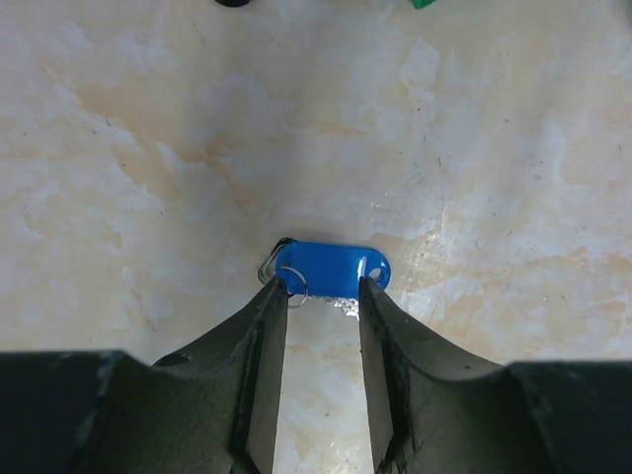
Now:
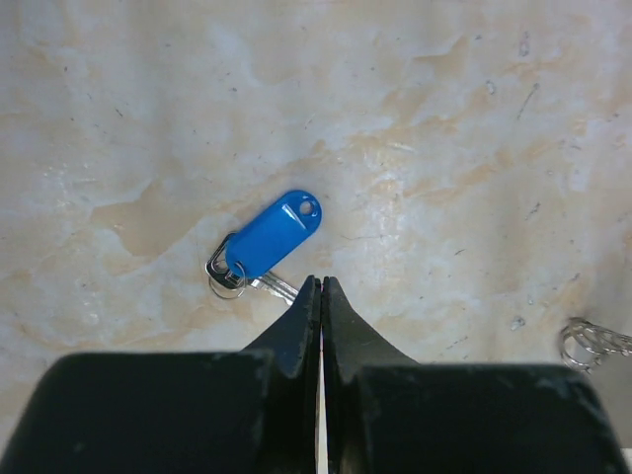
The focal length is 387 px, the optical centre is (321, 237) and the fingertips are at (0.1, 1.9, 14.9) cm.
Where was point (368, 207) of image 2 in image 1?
[591, 321]
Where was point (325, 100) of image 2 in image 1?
[606, 213]
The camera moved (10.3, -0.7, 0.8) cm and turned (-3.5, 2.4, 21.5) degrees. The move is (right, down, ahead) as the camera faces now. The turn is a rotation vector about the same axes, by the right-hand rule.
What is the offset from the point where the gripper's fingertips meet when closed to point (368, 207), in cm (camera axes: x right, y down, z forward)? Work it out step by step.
Same point in image 1: (591, 321)
Lens distortion: small
Without the rotation = (591, 321) rotated by (3.5, -2.4, -21.5) degrees = (574, 197)
Disparity in x = 574 − 368 = 206 px
Pixels from centre = 574 − 321 = 253 px
Depth = (focal length × move right − pixels from centre × move ahead) / disparity = (387 × 10.3 − 253 × 0.8) / 206 = (3986.1 − 202.4) / 206 = 3783.7 / 206 = 18.4 cm
Right of the camera = (x − centre x) × depth / focal length = (368 − 321) × 18.4 / 387 = 2.2 cm
Down from the camera = (y − centre y) × depth / focal length = (207 − 237) × 18.4 / 387 = -1.4 cm
From the fingertips = (right, down, depth) − fingertips = (2.2, -1.4, 18.4) − (0.1, 1.9, 14.9) = (2.1, -3.3, 3.5) cm
Between the fingers? no
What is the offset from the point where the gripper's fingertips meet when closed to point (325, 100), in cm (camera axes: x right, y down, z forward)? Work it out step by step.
Same point in image 1: (606, 213)
Lens distortion: small
Without the rotation = (606, 213) rotated by (3.5, -2.4, -21.5) degrees = (554, 92)
Disparity in x = 554 − 325 = 229 px
Pixels from centre = 554 − 321 = 233 px
Depth = (focal length × move right − pixels from centre × move ahead) / disparity = (387 × 10.3 − 233 × 0.8) / 229 = (3986.1 − 186.4) / 229 = 3799.7 / 229 = 16.6 cm
Right of the camera = (x − centre x) × depth / focal length = (325 − 321) × 16.6 / 387 = 0.2 cm
Down from the camera = (y − centre y) × depth / focal length = (100 − 237) × 16.6 / 387 = -5.9 cm
From the fingertips = (right, down, depth) − fingertips = (0.2, -5.9, 16.6) − (0.1, 1.9, 14.9) = (0.1, -7.8, 1.7) cm
Between the fingers? no
